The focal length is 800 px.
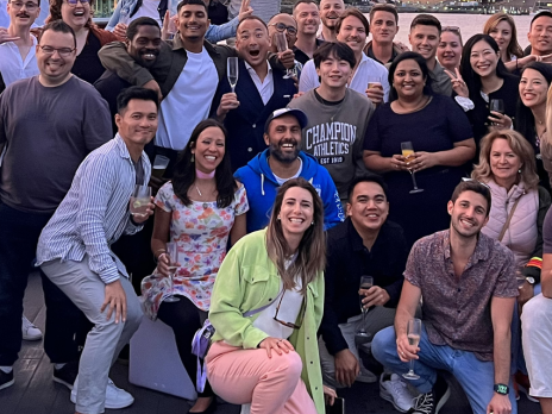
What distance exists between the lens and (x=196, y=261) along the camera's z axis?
357 cm

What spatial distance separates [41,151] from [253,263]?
1160 millimetres

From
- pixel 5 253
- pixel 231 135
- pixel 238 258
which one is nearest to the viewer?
pixel 238 258

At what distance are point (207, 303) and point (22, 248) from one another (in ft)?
3.01

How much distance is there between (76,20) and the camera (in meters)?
4.65

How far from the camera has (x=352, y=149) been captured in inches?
169

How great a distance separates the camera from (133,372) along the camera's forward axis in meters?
3.87

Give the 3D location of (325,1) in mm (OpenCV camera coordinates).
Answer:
(376, -1562, 6012)

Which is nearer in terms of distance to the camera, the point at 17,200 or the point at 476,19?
the point at 17,200

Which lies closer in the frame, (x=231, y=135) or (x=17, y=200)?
(x=17, y=200)

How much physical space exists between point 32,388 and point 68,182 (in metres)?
0.99

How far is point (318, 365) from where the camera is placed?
3275mm

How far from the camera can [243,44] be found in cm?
442

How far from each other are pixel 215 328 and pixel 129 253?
911 millimetres

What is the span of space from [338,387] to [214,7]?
11.6ft

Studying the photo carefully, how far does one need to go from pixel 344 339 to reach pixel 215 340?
0.68m

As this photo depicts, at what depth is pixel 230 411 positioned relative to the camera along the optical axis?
143 inches

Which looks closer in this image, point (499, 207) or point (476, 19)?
point (499, 207)

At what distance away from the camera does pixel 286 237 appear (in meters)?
3.15

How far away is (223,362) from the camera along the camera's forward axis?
3.16 m

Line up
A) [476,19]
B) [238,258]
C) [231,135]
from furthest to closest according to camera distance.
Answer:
[476,19], [231,135], [238,258]

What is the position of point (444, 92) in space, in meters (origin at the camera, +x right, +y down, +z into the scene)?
(0.94, -0.64, 4.44)

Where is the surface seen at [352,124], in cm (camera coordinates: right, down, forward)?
(41, -45, 430)
